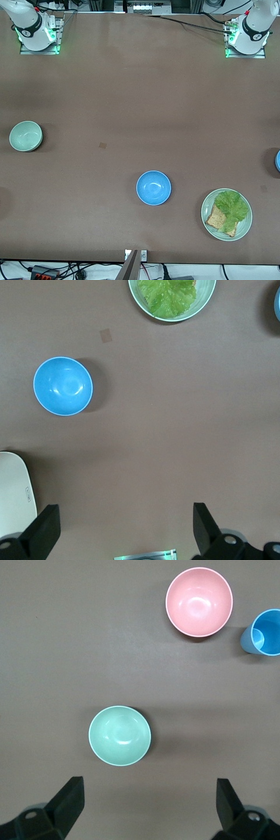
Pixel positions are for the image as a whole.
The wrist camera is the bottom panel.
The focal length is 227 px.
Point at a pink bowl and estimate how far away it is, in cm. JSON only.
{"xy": [198, 601], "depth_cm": 48.9}
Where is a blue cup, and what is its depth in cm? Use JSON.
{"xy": [270, 633], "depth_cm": 47.9}
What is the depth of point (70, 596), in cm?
50.3
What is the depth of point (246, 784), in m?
0.56
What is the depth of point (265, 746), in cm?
54.3
